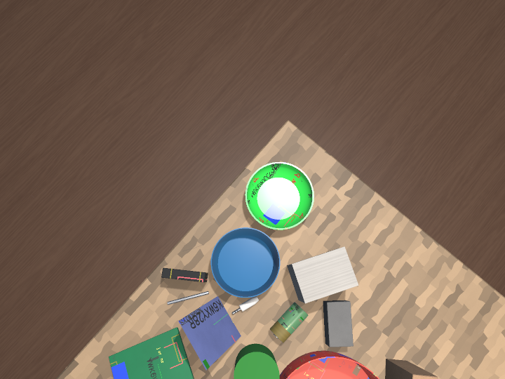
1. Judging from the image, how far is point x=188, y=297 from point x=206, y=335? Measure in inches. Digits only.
3.4
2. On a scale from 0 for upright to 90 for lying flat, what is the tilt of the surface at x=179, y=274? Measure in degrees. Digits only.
90
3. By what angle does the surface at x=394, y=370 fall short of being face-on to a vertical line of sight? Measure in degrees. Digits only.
90
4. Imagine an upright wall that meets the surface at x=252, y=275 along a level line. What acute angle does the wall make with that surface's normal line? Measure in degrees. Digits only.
0
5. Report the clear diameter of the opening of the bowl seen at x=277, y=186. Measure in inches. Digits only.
3.6
